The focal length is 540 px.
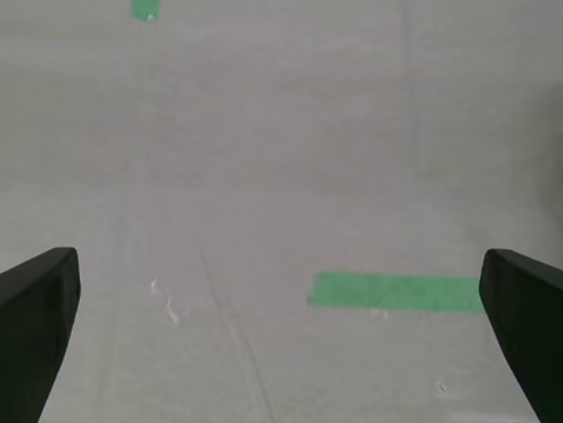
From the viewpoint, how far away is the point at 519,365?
0.327ft

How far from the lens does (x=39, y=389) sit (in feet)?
0.29

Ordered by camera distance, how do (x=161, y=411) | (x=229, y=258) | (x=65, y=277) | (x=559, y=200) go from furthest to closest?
1. (x=559, y=200)
2. (x=229, y=258)
3. (x=161, y=411)
4. (x=65, y=277)

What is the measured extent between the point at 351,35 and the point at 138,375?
0.807 ft

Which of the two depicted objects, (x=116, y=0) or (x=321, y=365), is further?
(x=116, y=0)

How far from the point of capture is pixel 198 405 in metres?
0.29

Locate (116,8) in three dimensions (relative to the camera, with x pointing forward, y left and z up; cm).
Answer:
(34.8, 11.2, 13.7)

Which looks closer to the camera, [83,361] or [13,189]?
[83,361]

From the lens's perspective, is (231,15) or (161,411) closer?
(161,411)

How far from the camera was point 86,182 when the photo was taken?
314 mm

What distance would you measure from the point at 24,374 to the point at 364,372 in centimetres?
23.8

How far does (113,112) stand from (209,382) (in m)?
0.17

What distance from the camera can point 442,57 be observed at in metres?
0.35

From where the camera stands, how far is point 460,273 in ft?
1.03

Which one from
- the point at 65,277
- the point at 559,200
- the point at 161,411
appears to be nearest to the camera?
the point at 65,277

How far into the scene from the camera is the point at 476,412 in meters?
0.29

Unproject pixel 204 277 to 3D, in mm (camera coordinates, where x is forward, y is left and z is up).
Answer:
(304, 44, -37)

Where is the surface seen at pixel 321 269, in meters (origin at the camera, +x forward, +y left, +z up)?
(0.310, -0.022, -0.032)

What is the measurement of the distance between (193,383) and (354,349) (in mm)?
88

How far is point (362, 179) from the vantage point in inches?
12.84

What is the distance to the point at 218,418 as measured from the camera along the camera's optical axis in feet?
0.94

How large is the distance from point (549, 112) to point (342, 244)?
15.7 cm

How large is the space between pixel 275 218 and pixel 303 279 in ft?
0.12
